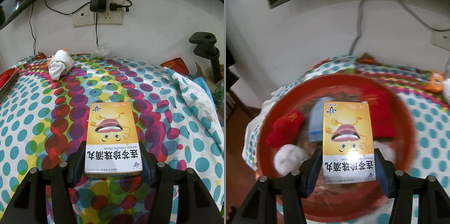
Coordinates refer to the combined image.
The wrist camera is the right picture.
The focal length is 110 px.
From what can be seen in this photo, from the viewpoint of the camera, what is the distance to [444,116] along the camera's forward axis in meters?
0.191

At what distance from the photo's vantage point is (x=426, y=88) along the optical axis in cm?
24.6

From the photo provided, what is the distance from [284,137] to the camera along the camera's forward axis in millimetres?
196

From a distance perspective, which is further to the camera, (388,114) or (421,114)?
(421,114)

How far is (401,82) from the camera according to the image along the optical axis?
286 mm

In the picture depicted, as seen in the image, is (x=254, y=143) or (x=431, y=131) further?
(x=254, y=143)

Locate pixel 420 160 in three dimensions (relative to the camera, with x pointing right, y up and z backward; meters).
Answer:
(0.148, -0.086, -0.153)

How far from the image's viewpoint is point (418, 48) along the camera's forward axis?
0.265 m

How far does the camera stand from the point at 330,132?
10.5 centimetres

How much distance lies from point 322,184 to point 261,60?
746 millimetres

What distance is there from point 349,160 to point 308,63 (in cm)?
49.9

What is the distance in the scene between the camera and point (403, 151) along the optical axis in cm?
16.7

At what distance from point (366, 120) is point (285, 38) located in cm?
52.2

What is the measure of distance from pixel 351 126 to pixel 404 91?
237 mm

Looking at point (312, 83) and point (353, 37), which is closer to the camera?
point (312, 83)

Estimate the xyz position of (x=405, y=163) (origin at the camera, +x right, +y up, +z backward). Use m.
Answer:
(0.098, -0.075, -0.134)

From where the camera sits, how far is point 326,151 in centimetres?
9.7
